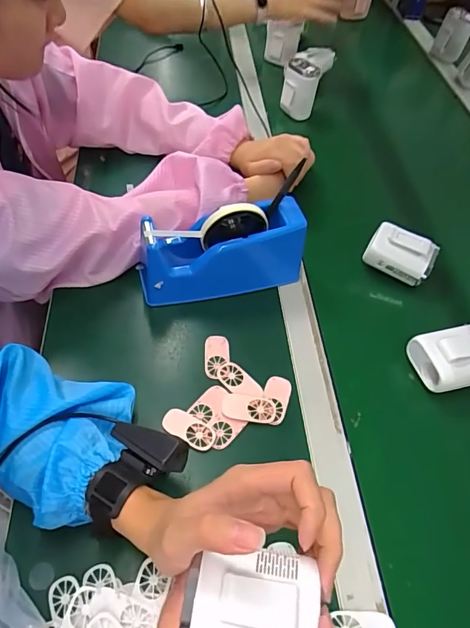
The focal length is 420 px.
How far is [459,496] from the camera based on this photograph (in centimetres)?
45.9

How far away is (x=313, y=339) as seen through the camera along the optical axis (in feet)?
1.741

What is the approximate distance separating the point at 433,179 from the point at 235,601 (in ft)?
3.326

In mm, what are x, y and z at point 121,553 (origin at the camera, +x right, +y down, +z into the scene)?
(-101, 214, 356)

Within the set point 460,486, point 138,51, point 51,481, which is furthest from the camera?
point 138,51

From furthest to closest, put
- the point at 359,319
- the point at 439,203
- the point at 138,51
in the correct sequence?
1. the point at 439,203
2. the point at 138,51
3. the point at 359,319

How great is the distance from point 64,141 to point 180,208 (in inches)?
12.12

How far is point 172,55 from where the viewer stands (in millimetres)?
933

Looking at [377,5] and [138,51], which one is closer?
[138,51]

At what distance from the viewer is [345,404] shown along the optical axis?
19.33 inches

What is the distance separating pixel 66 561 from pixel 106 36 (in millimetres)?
963

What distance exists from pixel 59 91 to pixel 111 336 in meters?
0.413

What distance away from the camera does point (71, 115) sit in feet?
2.248

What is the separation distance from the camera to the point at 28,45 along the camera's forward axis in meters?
0.427

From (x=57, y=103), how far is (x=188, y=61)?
39.0 centimetres

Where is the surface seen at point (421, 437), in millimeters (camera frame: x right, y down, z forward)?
(204, 139, 485)

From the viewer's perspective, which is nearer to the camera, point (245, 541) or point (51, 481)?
point (245, 541)

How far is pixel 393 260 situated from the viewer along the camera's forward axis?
1.908 feet

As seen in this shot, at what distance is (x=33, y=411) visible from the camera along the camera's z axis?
0.353 metres

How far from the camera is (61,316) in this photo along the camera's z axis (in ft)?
1.713

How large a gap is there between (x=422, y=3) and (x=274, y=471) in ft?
4.272

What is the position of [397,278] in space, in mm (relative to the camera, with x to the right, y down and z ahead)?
(221, -45, 614)

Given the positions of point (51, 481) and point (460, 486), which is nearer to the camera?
point (51, 481)
